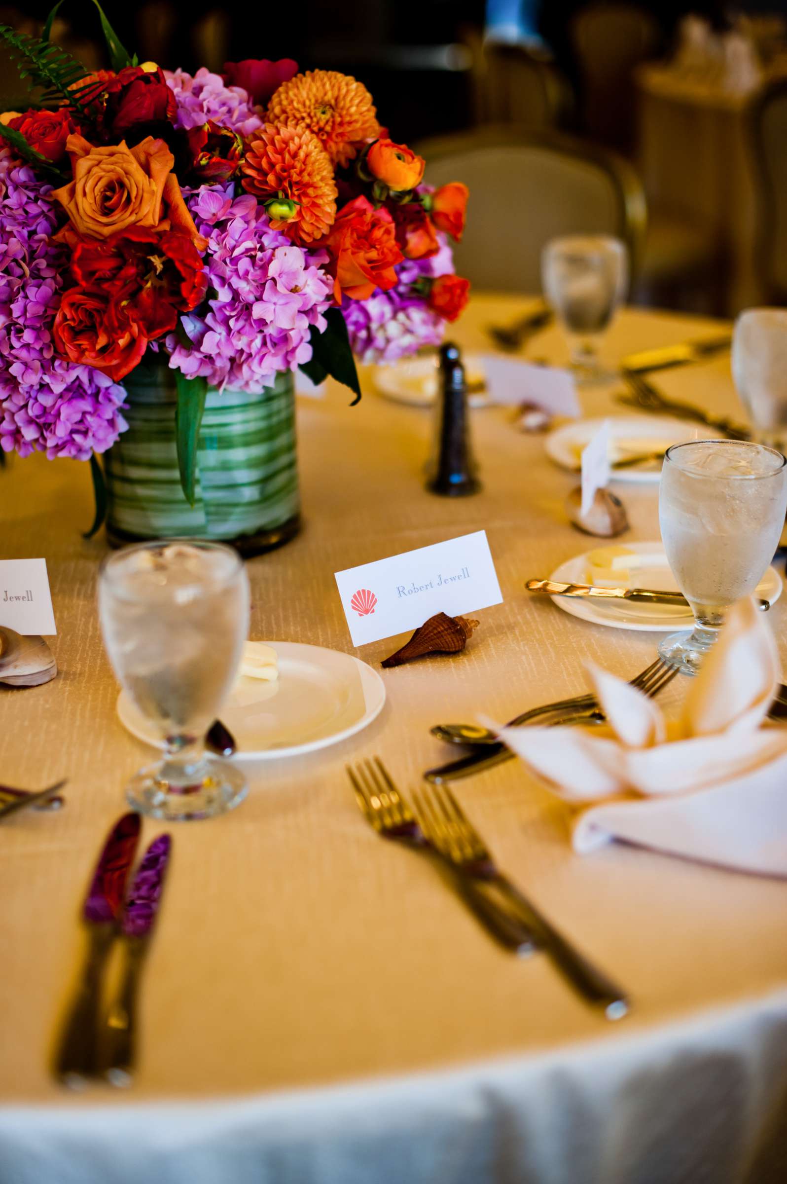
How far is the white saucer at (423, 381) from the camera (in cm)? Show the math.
Edges: (372, 381), (487, 381)
Actual span ≈ 16.9 cm
Apparent span = 487 − 372 = 115 px
Focal length ≈ 1090 px
Depth = focal length × actual span / apparent span = 1090 × 16.9 / 115 = 160.2 cm
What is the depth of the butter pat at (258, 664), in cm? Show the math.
Edges: (259, 642), (259, 680)
Actual span ≈ 2.9 cm
Apparent span = 680 − 642 = 38 px
Depth = focal length × actual span / apparent span = 1090 × 2.9 / 38 = 83.2 cm
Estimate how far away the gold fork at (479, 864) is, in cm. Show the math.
Edges: (416, 787), (614, 1020)
Actual span ≈ 18.1 cm
Apparent span = √((614 − 416)² + (1020 − 787)²) = 306 px
Depth = focal length × actual span / apparent span = 1090 × 18.1 / 306 = 64.5 cm
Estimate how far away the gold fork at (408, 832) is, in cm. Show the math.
Edges: (351, 764), (512, 952)
Actual span ≈ 15.3 cm
Apparent span = √((512 − 351)² + (952 − 764)²) = 248 px
Depth = focal length × actual span / apparent span = 1090 × 15.3 / 248 = 67.2 cm
